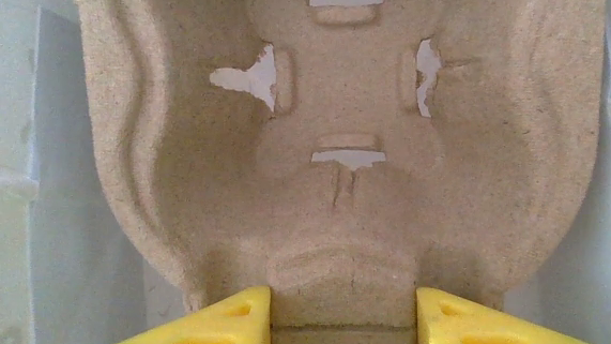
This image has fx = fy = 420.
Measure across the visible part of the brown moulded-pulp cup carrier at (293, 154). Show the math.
Actual size ≈ 10.1 cm
Opposite edges: (94, 154), (595, 154)
Apparent size = 595 - 94 = 501 px
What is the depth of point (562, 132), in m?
0.083
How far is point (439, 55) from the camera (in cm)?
11.2
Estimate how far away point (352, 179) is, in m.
0.107
